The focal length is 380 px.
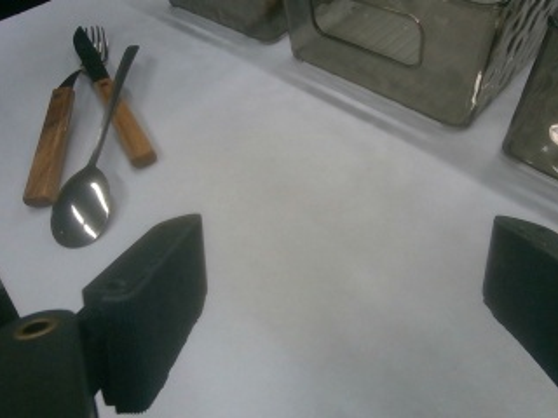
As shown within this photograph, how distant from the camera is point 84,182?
0.782ft

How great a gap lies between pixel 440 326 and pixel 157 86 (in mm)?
266

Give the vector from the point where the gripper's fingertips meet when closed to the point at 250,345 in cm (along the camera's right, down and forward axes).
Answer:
(-3.1, 5.5, 6.0)

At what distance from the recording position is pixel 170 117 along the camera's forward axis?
0.28 meters

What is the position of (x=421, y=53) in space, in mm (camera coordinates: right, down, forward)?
(79, -86, 203)

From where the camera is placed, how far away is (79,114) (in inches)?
11.83

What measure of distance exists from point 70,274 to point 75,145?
108 mm

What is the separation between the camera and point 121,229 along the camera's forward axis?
22.5cm

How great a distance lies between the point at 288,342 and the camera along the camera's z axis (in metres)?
0.17

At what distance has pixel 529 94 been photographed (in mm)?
174

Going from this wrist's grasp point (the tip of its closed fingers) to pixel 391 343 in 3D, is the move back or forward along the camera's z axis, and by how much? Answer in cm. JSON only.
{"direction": "forward", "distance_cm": 4.8}

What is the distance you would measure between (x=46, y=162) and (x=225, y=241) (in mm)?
137

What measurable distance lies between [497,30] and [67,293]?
254mm

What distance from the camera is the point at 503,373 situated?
0.474ft

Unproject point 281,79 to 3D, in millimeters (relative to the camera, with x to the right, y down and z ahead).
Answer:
(3, -98, 286)

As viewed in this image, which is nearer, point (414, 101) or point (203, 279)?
point (203, 279)

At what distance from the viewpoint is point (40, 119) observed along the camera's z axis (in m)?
0.30

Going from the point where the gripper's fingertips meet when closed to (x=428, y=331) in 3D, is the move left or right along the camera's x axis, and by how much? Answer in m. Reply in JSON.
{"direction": "right", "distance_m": 0.047}

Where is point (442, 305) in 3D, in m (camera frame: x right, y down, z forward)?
(0.074, 0.044, 0.165)

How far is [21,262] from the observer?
8.80 inches

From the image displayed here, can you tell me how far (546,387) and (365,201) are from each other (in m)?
0.12

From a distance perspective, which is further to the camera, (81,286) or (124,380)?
(81,286)

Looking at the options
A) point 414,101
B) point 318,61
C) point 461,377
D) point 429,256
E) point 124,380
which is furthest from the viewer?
point 318,61

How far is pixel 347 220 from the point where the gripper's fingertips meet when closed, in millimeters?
92

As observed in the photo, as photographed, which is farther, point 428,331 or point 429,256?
point 429,256

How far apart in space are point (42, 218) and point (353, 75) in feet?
0.72

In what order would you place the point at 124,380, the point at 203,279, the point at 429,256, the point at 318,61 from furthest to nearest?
the point at 318,61 → the point at 429,256 → the point at 203,279 → the point at 124,380
